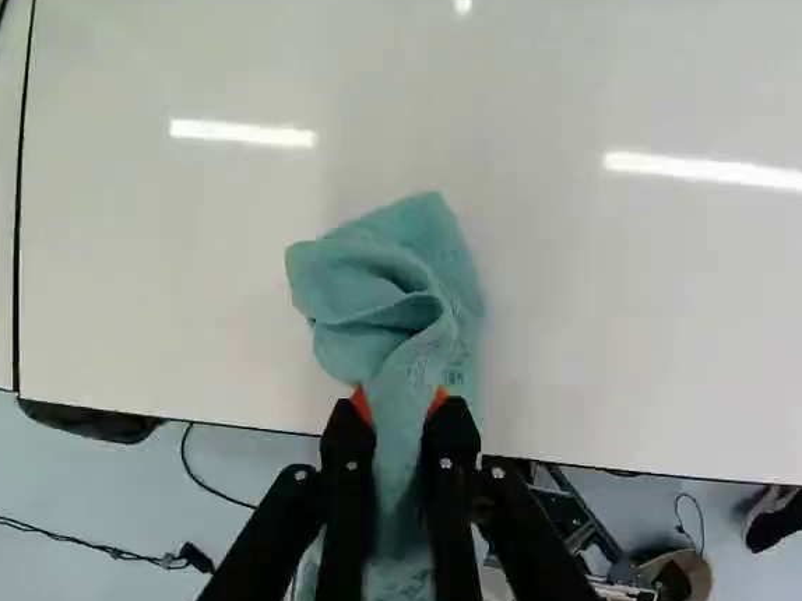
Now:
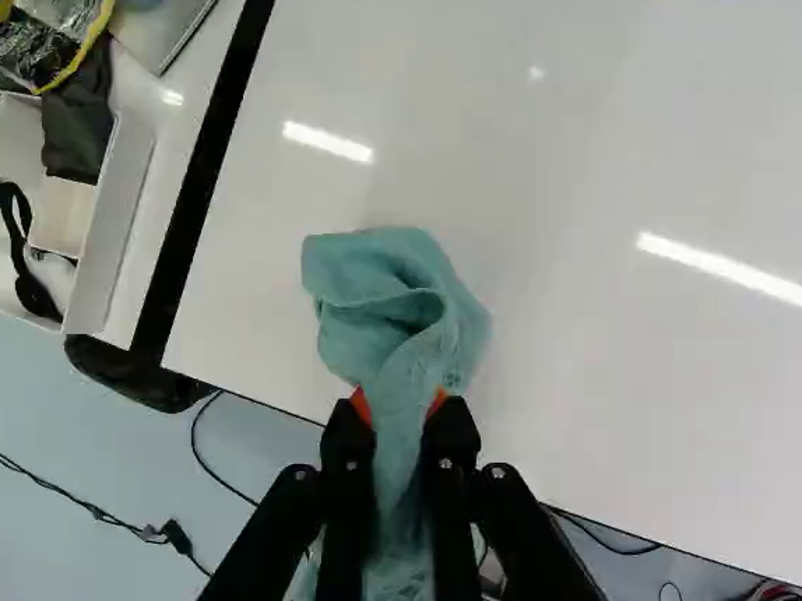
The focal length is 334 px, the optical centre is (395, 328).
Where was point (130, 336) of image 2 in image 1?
[11, 373]
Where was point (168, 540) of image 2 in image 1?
[188, 563]
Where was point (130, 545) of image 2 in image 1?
[152, 575]
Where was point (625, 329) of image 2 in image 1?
[488, 237]
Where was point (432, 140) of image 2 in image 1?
[229, 74]
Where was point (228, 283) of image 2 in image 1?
[60, 292]
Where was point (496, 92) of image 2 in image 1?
[286, 0]
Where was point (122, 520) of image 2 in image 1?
[140, 554]
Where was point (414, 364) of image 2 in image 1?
moved
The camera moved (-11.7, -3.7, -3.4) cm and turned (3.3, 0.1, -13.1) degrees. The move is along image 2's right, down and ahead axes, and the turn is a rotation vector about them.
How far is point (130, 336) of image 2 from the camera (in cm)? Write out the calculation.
In image 1: (11, 373)
Lens distortion: too large to triangulate
Depth by eye ~ 39.2 cm
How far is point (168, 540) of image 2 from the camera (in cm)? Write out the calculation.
In image 1: (188, 563)
Lens distortion: small
Corrected for the turn = (188, 563) rotated by (-3.3, -0.1, 13.1) degrees = (127, 537)
Shift in x = 127 - 168 = -41 px
Pixels from centre = 127 - 395 = -268 px
Depth = (focal length * move right - pixels from centre * move ahead) / shift = (334 * (-11.7) - (-268) * (-3.4)) / (-41) = (-3907.8 - 911.2) / (-41) = -4819 / (-41) = 117.5 cm
